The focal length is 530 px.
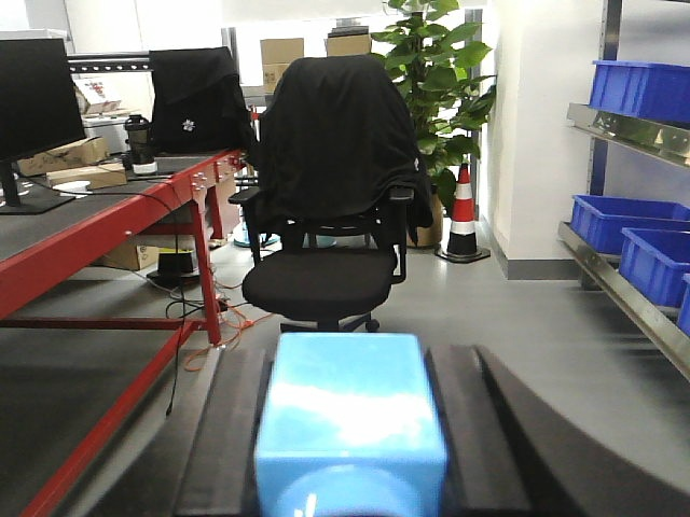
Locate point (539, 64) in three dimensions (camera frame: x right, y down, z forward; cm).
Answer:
(84.3, -76.5, 231.6)

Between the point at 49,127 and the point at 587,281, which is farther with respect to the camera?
the point at 587,281

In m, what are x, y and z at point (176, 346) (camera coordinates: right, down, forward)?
(-0.648, 0.408, 2.069)

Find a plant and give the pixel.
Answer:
[437, 87]

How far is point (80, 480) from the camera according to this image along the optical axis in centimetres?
154.1

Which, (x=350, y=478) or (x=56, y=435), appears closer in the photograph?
(x=350, y=478)

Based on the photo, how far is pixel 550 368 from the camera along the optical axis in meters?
1.923

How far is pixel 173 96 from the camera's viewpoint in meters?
2.159

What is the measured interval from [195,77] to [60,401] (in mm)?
1314

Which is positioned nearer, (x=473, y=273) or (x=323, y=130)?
(x=323, y=130)

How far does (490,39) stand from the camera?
9.805 ft

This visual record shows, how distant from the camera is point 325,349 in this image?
0.327 feet

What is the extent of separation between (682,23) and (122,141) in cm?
236.7

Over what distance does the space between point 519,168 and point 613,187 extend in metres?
0.417

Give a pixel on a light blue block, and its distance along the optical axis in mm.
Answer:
[353, 404], 86 mm

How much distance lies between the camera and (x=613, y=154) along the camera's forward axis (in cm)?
236.5

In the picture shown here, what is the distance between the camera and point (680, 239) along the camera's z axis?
1.793 metres

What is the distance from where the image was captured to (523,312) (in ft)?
7.624

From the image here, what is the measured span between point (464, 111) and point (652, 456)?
1.904m
